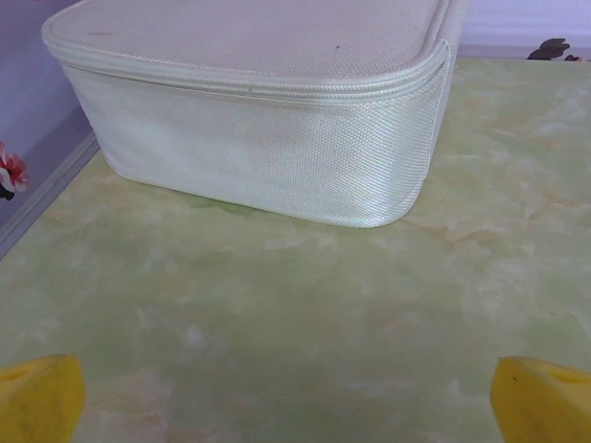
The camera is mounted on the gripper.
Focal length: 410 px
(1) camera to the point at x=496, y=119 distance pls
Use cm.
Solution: about 30.2 cm
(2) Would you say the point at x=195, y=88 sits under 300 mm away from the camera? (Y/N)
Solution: Y
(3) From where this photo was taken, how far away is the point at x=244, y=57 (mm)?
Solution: about 190 mm
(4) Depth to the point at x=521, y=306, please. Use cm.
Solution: about 19.5 cm
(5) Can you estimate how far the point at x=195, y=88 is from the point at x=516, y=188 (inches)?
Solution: about 7.6 in
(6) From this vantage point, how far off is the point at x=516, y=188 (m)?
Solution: about 0.250 m
